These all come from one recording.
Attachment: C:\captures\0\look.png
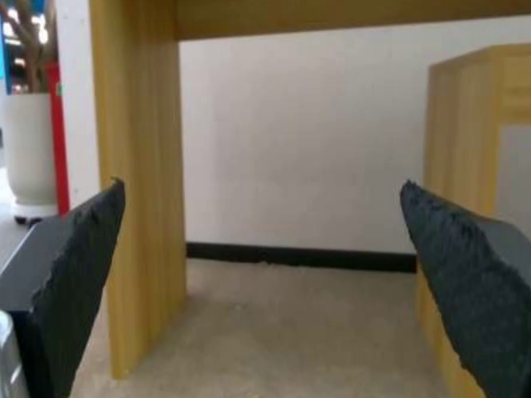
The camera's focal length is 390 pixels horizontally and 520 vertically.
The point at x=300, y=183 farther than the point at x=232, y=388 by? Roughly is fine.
Around 59 cm.

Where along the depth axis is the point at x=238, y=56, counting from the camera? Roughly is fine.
Around 140 cm.

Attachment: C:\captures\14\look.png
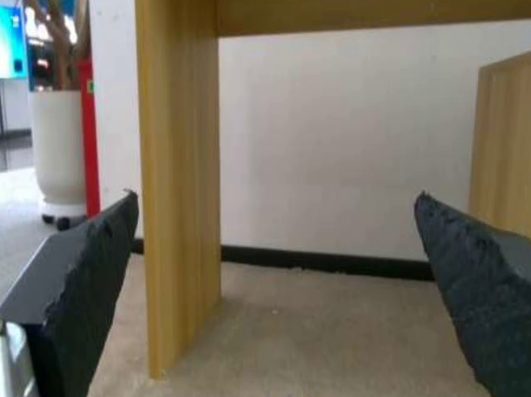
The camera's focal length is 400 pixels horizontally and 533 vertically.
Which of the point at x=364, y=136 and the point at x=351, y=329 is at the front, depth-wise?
The point at x=351, y=329.

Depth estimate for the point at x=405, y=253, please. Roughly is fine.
Around 139 cm.

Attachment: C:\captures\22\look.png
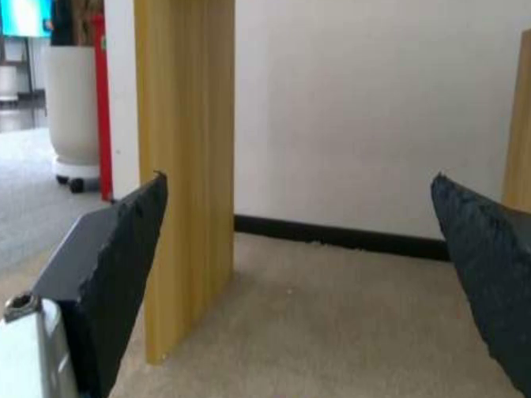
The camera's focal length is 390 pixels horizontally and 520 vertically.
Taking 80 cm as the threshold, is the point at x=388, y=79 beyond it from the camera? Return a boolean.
True

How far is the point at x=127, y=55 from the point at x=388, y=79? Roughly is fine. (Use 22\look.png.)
Around 94 cm.

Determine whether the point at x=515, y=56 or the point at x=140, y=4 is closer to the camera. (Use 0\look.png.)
The point at x=515, y=56.

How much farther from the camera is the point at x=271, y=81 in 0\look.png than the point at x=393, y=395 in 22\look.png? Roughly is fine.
68 cm.

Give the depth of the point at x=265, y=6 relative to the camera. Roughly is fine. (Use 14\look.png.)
Around 108 cm.

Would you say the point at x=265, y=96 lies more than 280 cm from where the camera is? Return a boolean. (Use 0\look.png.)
False

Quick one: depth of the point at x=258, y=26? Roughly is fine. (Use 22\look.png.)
Around 130 cm.

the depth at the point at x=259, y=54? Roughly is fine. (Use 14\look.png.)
Around 142 cm.

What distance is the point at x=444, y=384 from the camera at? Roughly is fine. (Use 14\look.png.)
Around 88 cm.

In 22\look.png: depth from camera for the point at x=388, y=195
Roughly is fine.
Around 127 cm.

